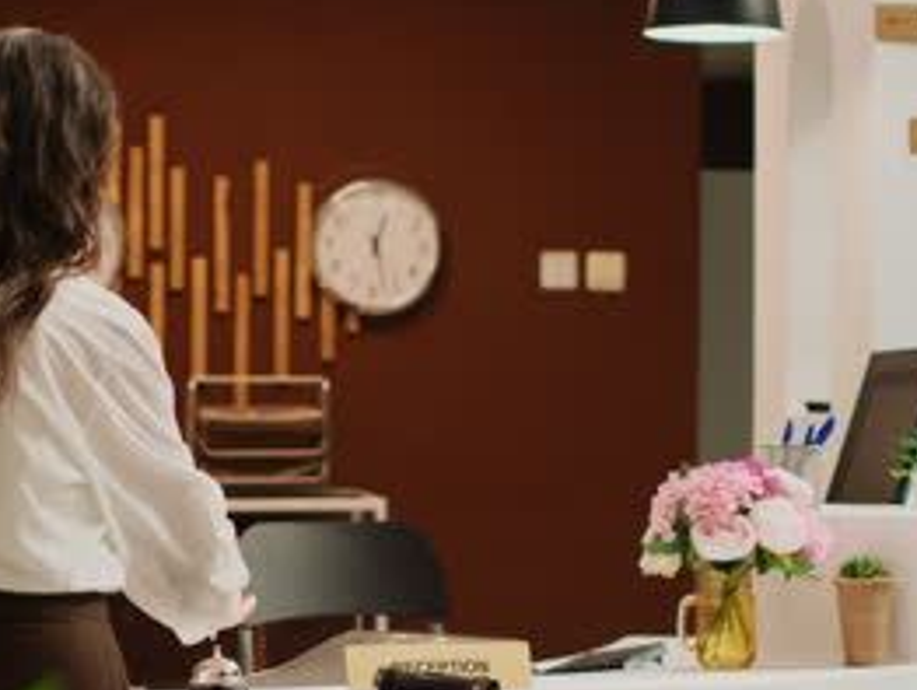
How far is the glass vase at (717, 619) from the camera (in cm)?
396.9
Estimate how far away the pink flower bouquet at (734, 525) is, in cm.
392.2
